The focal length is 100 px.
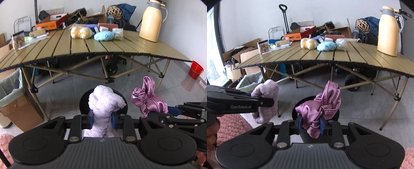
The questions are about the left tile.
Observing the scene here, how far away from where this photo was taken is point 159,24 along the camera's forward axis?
47.3 cm

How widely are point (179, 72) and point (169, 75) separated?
45.0 cm

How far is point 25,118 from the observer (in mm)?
443

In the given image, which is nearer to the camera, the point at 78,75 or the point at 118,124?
the point at 118,124

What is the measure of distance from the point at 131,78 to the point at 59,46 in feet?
2.885

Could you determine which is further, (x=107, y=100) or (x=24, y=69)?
(x=24, y=69)

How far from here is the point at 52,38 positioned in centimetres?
42.7

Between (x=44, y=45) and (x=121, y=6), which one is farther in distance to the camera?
(x=121, y=6)

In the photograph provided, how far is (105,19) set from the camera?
806 mm

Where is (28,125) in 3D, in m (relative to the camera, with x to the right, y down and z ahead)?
(-0.519, 0.271, 0.485)

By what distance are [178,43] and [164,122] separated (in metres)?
2.657

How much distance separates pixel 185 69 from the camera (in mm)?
1533

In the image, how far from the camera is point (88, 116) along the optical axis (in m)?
0.104

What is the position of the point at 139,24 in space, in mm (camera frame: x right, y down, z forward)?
(522, -890, 1116)

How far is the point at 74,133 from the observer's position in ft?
0.217

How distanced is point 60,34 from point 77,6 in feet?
2.631

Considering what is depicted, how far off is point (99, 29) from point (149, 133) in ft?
1.514

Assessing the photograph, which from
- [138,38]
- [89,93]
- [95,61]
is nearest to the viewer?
[89,93]

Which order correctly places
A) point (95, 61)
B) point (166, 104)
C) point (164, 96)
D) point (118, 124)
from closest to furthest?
point (118, 124) < point (166, 104) < point (164, 96) < point (95, 61)

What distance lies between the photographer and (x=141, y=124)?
84 millimetres

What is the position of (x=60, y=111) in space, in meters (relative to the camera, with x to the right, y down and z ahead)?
(-0.326, 0.185, 0.673)

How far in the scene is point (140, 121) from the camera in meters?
0.091

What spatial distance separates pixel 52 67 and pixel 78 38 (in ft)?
1.805
